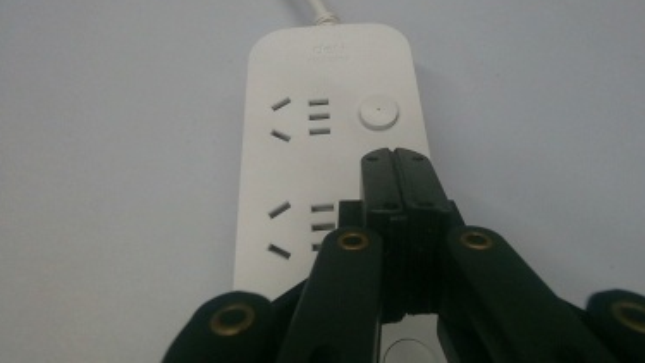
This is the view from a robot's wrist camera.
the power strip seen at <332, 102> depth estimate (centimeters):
14.1
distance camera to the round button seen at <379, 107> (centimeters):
13.8
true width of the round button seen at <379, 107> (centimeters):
1.4
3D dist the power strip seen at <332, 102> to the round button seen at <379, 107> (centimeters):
1.8
